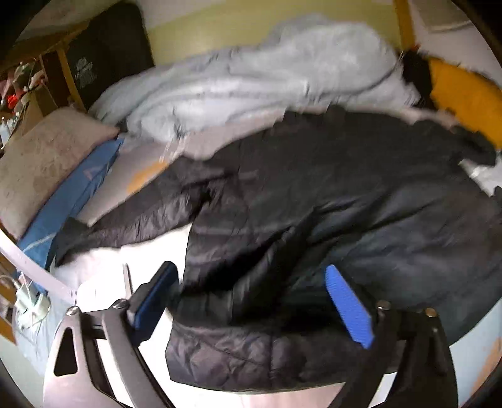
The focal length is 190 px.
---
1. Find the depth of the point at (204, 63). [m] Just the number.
0.576
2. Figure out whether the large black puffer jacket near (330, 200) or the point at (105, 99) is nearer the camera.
large black puffer jacket near (330, 200)
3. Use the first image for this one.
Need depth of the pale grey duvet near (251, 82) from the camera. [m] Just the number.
0.504
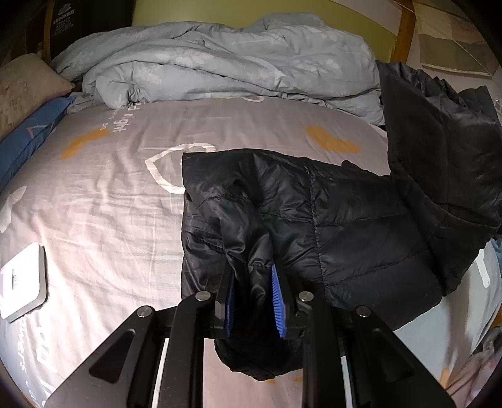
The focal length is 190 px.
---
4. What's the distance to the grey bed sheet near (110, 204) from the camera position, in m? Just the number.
0.207
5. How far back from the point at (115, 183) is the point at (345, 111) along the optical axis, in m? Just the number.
0.328
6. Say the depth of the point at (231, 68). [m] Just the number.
0.422
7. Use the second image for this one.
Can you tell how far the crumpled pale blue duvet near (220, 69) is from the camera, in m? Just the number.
0.419
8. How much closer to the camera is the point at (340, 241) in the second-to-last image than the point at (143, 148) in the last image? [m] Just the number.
0.108
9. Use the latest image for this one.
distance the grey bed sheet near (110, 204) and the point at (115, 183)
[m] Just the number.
0.044
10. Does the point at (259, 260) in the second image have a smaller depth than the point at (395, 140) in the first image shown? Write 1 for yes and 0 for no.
1
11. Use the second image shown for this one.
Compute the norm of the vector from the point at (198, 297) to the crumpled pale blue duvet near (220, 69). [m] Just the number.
0.544
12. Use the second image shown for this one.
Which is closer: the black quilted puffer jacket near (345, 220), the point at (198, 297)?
point at (198, 297)
